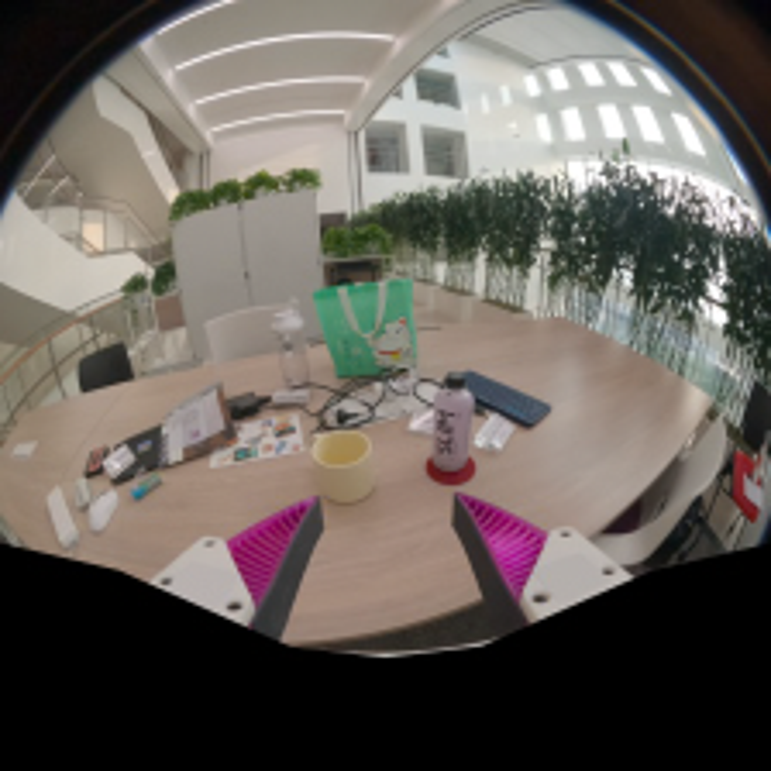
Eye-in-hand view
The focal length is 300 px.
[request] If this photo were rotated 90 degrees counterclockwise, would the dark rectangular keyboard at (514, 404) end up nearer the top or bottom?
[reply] Top.
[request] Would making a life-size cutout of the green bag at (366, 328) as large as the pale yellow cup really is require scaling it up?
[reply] No.
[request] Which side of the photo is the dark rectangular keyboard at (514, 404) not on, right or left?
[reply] Left.
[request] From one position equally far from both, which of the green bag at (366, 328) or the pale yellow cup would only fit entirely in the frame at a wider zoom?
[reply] The green bag.
